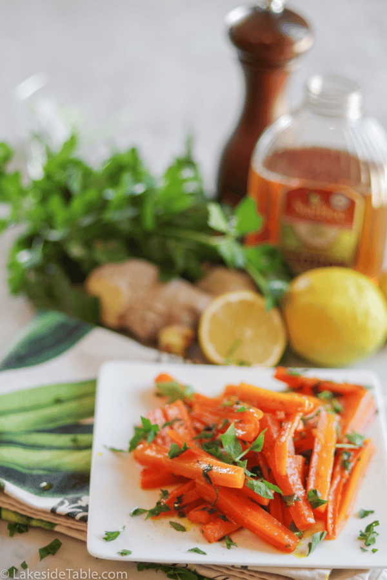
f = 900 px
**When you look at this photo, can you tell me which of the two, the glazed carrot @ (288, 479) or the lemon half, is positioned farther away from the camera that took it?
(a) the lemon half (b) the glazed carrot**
(a) the lemon half

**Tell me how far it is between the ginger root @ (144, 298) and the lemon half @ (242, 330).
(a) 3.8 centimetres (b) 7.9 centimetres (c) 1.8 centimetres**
(b) 7.9 centimetres

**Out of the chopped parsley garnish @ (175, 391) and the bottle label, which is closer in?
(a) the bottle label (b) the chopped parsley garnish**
(b) the chopped parsley garnish

